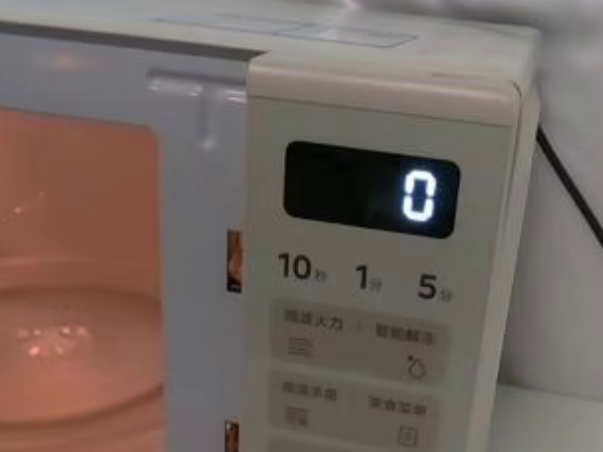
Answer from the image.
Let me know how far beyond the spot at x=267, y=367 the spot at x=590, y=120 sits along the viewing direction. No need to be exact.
about 22 cm
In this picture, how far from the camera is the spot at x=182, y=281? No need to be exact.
about 26 cm
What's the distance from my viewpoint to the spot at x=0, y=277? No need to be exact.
about 56 cm
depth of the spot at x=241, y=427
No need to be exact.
about 27 cm
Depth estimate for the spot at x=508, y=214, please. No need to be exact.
about 23 cm
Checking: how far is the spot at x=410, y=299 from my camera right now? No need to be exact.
about 24 cm
